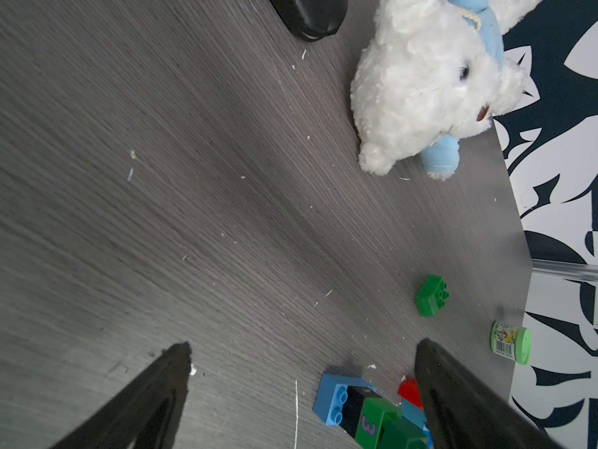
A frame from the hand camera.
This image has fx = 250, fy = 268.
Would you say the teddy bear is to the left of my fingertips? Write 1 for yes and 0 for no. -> 0
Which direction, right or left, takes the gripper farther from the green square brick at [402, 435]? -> left
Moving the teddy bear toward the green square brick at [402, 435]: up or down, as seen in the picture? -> down
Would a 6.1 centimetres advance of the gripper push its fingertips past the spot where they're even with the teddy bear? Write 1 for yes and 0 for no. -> 0
